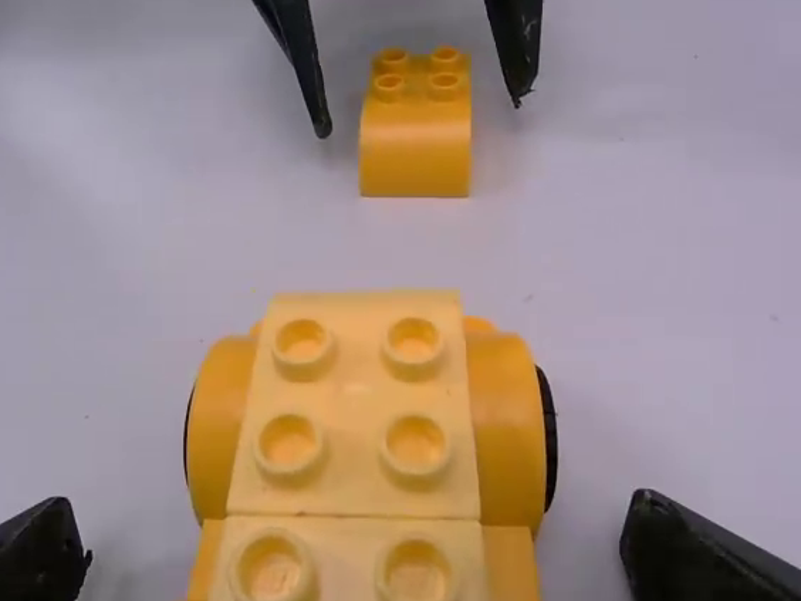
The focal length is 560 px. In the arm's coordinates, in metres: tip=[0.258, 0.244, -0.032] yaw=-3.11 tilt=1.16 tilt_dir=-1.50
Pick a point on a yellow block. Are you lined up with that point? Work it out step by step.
Yellow block: pixel (418, 110)
Where the gripper would land if lowered straight down: (352, 526)
Error right in the image: about 0.020 m
Error up in the image: about 0.113 m
Image right, in the arm's axes = (cos(yaw), sin(yaw)) = (cos(-3.11), sin(-3.11)) = (-1.000, -0.032)
Image up, in the arm's axes = (-sin(yaw), cos(yaw)) = (0.032, -1.000)
Move = error right * image right + error up * image up = 0.020 * (-1.000, -0.032) + 0.113 * (0.032, -1.000) = (-0.016, -0.114) m
Target = tip + move = (0.258, 0.244) + (-0.016, -0.114) = (0.242, 0.130) m
Distance to move = sqrt((-0.016)^2 + (-0.114)^2) = 0.115 m
Lined up (within 0.02 m)? 0.115 >= 0.02, so no
